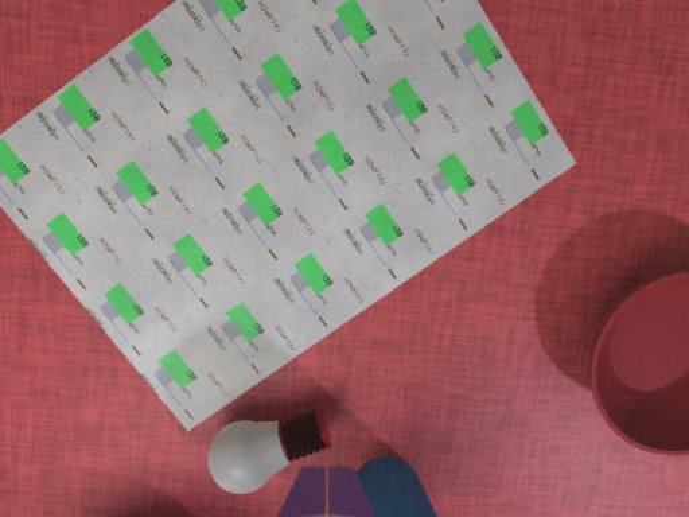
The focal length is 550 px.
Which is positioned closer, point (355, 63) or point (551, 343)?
point (355, 63)

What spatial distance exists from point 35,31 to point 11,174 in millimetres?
83

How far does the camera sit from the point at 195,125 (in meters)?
0.325

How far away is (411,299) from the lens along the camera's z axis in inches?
13.76

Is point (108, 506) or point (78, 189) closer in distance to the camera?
point (78, 189)

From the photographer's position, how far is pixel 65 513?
0.367 meters

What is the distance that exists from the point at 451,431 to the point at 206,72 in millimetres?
272

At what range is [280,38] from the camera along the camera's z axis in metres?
0.318

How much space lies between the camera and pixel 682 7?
0.324m

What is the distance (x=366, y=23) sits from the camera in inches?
12.54

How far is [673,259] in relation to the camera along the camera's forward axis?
0.351 meters

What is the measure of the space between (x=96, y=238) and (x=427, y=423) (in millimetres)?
239

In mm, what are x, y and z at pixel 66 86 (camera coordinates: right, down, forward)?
(-160, -99, 319)

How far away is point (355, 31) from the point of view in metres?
0.319

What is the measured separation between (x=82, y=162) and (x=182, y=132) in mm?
61

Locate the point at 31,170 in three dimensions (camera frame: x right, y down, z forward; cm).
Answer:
(-18.4, -5.2, 32.6)
